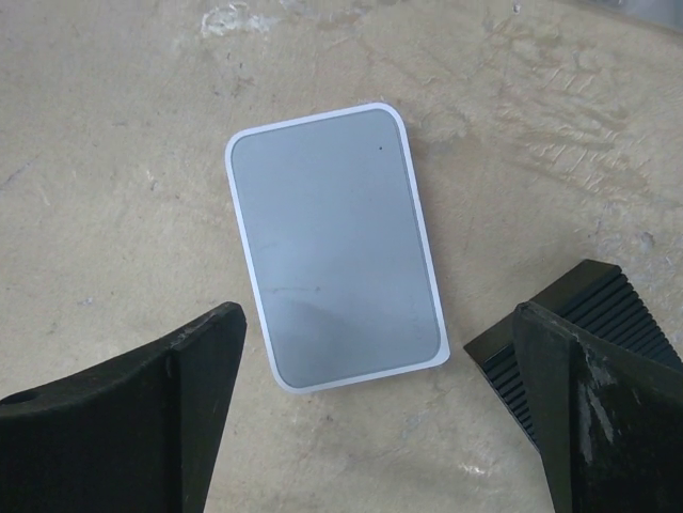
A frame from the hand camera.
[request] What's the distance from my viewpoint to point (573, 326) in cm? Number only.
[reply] 11.7
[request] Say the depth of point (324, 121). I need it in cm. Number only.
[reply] 17.6
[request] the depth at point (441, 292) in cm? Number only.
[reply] 19.7
